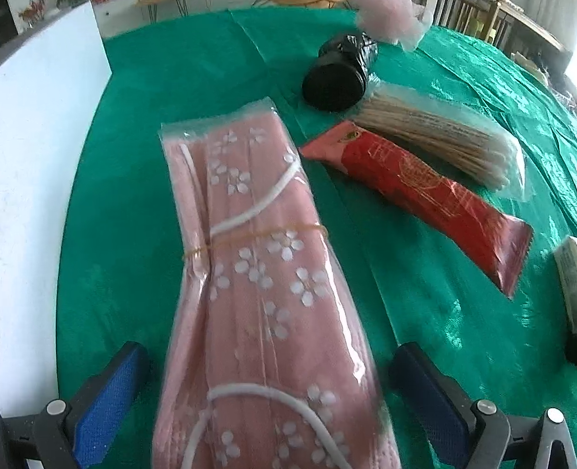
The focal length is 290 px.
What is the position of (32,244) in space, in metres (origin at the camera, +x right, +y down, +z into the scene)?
(-0.125, 0.001, 0.102)

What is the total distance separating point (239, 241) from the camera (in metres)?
0.106

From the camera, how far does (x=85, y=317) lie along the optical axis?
0.362ft

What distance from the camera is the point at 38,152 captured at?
4.45 inches

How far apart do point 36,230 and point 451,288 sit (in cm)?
21.6

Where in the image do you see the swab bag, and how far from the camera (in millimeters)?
(440, 135), 172 millimeters

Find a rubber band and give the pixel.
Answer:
(257,235)

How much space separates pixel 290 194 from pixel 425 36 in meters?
0.500

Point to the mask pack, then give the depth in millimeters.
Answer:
(260, 305), 94 millimeters

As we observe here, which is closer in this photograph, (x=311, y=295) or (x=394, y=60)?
(x=311, y=295)

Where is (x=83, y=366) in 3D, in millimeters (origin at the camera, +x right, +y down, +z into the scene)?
(-93, 58, 97)

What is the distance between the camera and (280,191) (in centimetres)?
11.6

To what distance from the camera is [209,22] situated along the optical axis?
337mm

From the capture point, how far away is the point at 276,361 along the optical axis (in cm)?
8.4

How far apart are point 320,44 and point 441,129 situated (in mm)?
202

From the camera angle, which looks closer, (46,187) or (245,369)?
(245,369)

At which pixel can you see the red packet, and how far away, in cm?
(416, 191), 13.1 cm

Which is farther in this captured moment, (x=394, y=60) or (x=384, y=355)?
(x=394, y=60)

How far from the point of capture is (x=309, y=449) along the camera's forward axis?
0.223 feet

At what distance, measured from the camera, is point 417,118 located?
18.0 centimetres

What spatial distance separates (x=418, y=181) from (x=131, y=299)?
0.485 ft
